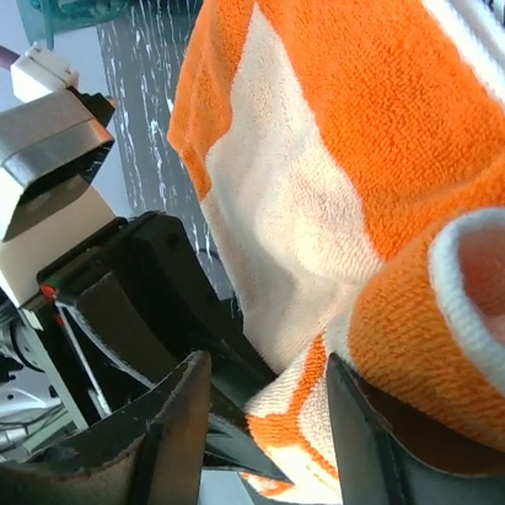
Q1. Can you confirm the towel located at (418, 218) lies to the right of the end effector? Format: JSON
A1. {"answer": true}

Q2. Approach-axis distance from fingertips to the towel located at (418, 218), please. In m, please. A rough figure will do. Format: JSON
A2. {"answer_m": 0.02}

